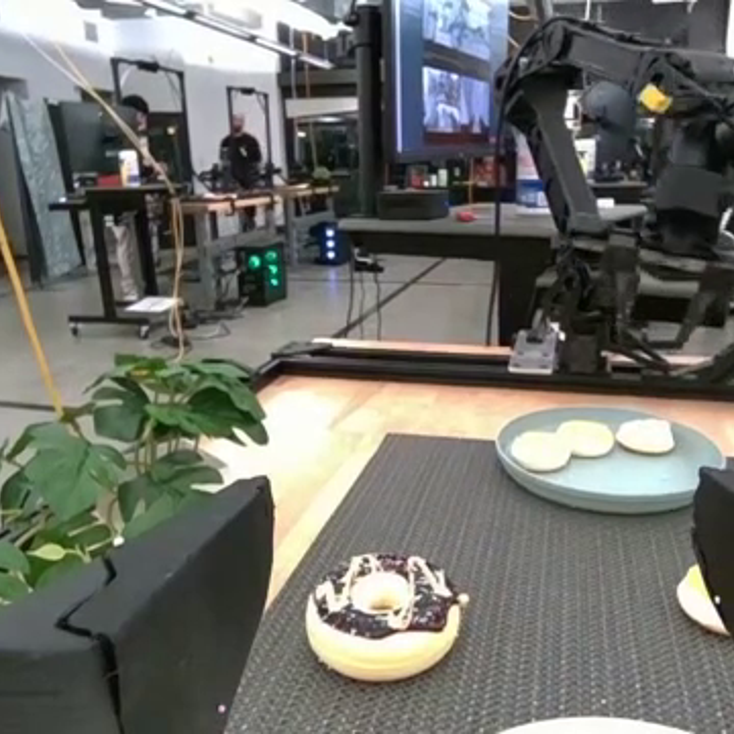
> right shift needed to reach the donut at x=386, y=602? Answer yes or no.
No
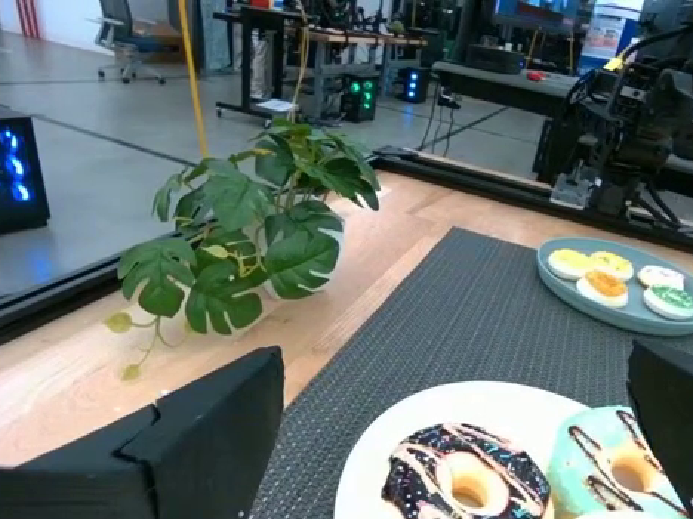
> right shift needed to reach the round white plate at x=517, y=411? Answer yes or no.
Yes
